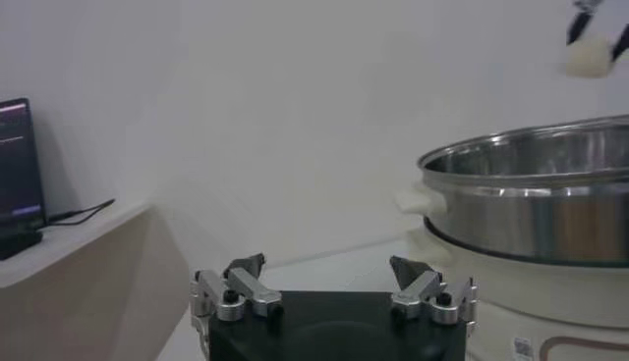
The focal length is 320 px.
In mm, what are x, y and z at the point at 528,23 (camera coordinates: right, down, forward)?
(431, -323, 650)

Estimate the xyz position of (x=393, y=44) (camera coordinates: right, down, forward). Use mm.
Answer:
(156, -277, 649)

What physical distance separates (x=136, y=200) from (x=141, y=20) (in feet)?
1.19

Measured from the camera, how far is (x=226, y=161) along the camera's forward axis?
0.68 m

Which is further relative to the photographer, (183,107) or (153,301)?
(153,301)

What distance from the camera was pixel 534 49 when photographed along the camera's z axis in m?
0.66

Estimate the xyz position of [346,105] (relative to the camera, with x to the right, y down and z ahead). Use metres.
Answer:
(0.063, -0.157, 0.667)

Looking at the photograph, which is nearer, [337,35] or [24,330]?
[337,35]

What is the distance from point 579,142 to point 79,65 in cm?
87.2

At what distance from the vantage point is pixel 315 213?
0.70 metres

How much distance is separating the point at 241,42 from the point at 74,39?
330mm

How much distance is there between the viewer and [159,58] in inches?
25.29

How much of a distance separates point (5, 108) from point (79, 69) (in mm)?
156

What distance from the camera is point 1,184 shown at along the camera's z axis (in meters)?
0.63

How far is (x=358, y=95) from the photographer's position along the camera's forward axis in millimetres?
665

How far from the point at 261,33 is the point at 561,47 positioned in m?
0.61

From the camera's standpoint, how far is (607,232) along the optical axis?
0.23 metres

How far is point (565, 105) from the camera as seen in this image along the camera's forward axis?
679 millimetres

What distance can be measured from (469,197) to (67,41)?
77.5cm

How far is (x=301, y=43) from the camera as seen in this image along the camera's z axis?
0.64 metres

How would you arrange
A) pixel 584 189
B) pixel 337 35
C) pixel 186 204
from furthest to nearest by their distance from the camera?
pixel 186 204, pixel 337 35, pixel 584 189

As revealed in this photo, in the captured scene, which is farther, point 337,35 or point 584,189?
point 337,35

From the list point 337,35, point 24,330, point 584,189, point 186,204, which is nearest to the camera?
point 584,189
